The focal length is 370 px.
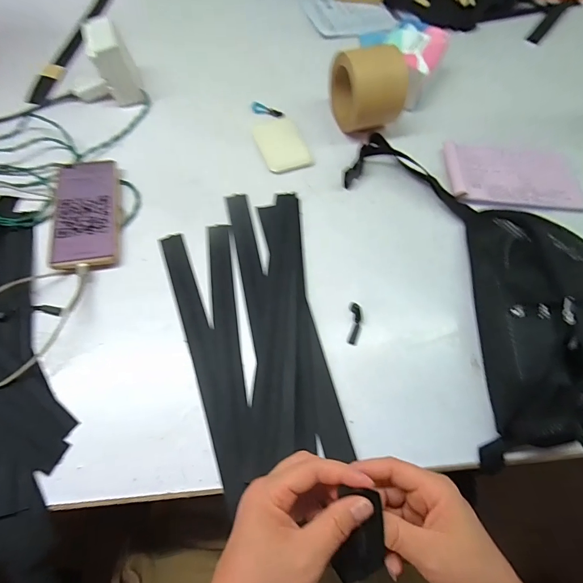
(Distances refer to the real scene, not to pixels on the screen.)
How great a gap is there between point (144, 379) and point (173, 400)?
40mm

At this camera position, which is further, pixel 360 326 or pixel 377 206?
pixel 377 206

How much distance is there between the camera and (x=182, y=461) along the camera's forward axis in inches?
14.07

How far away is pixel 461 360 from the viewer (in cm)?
41.5

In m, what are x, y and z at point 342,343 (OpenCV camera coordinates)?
(0.057, 0.059, 0.416)

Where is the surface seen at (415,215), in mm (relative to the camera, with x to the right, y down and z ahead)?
(170, -104, 505)

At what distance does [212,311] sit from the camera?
0.43m

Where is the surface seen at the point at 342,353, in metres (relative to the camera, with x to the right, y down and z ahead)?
(0.057, 0.069, 0.412)

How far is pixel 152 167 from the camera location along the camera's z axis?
20.73 inches

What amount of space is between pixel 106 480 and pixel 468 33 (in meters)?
0.93

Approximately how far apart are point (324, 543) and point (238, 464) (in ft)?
0.43

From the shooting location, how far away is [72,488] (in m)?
0.34

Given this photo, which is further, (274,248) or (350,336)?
(274,248)

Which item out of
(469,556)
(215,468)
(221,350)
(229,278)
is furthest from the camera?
(229,278)

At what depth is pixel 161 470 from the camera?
0.35 meters

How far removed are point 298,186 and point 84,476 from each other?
417 millimetres

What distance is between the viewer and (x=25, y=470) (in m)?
0.34

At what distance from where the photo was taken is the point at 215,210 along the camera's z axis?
49.6 centimetres

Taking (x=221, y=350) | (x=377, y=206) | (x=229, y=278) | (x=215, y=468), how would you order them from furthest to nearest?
(x=377, y=206) > (x=229, y=278) > (x=221, y=350) > (x=215, y=468)

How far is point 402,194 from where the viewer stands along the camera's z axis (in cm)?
51.9

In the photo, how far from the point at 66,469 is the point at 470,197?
56.9 centimetres

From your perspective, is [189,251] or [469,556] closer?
[469,556]

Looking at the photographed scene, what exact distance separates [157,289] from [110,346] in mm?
82
